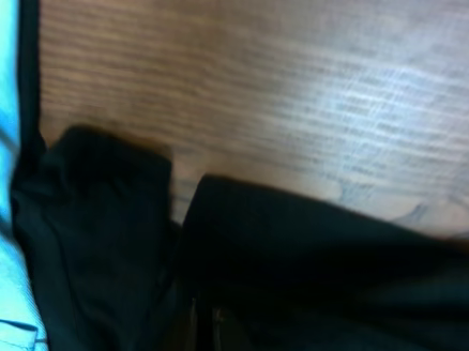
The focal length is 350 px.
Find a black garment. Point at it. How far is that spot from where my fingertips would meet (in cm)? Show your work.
Where the fingertips would meet: pixel (204, 316), depth ≈ 9.5 cm
Black garment: pixel (345, 301), depth ≈ 17.2 cm
Forward = object depth − fingertip depth = 17.2 − 9.5 = 7.7 cm
Right of the fingertips ≈ 6.9 cm
Down from the fingertips ≈ 2.0 cm
Straight-line distance = √(forward² + right² + down²) = √(7.7² + 6.9² + 2.0²) = 10.5 cm
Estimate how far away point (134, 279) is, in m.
0.173
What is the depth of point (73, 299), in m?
0.172
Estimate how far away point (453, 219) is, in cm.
16.2
